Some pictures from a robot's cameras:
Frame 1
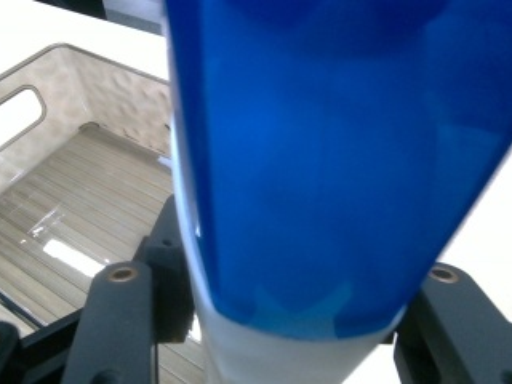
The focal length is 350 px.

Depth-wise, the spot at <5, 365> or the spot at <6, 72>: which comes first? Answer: spot at <5, 365>
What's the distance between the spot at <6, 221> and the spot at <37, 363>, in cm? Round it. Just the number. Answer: 23
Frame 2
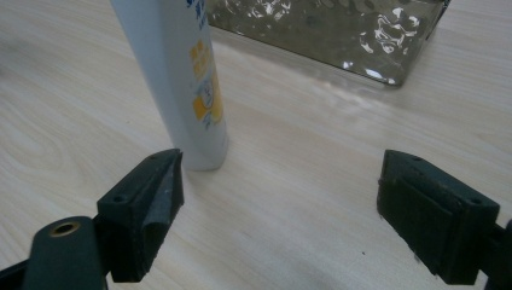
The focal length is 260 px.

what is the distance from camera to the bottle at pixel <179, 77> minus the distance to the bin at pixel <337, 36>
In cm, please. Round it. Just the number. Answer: -12
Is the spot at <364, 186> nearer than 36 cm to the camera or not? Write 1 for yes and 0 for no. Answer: 1
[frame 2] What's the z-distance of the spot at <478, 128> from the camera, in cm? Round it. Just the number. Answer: 20
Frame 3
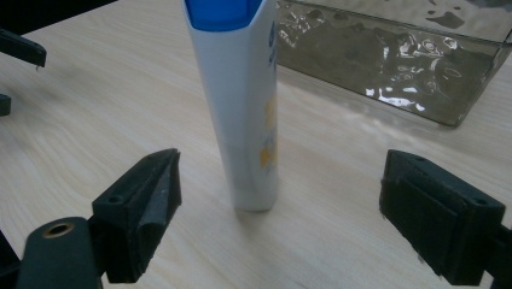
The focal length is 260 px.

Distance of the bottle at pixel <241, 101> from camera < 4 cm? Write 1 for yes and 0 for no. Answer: 0
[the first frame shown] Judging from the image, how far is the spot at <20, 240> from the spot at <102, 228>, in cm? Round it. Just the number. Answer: 6
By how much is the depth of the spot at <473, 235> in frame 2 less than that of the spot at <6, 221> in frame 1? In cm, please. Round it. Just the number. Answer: 17
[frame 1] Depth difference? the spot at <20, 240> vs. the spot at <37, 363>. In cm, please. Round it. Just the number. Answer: 17
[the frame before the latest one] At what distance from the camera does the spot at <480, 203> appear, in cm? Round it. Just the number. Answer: 6
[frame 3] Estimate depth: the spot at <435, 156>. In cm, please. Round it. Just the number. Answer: 21
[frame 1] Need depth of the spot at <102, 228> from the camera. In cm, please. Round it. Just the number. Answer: 24
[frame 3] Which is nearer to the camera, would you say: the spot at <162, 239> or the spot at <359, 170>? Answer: spot at <162, 239>
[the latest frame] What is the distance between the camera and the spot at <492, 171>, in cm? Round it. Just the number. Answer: 19
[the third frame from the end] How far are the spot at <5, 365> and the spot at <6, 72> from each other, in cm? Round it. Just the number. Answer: 24
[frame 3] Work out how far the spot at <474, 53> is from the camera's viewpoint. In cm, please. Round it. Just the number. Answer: 18
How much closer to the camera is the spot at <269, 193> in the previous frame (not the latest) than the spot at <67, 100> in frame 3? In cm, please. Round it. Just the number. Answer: 12
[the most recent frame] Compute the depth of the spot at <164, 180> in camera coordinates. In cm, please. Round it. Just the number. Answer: 8
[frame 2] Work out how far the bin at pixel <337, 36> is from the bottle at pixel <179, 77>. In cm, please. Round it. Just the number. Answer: 17
